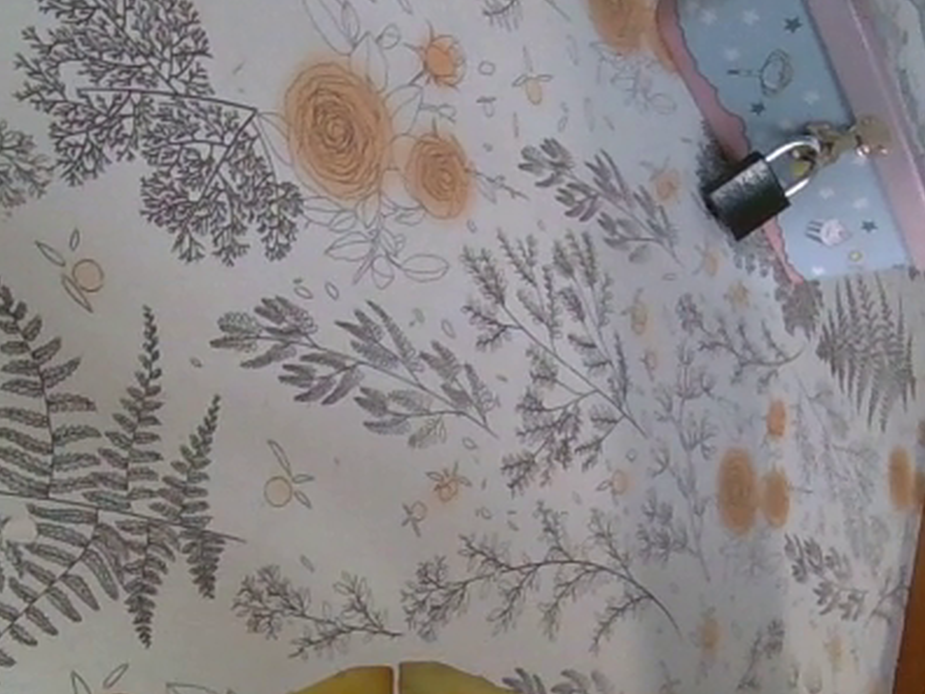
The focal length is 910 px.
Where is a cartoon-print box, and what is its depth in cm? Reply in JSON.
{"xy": [807, 10], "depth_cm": 35.4}
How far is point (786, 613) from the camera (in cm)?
44.0
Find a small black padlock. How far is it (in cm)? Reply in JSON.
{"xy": [755, 192], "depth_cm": 40.0}
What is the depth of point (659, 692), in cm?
35.8
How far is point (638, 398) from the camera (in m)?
0.36
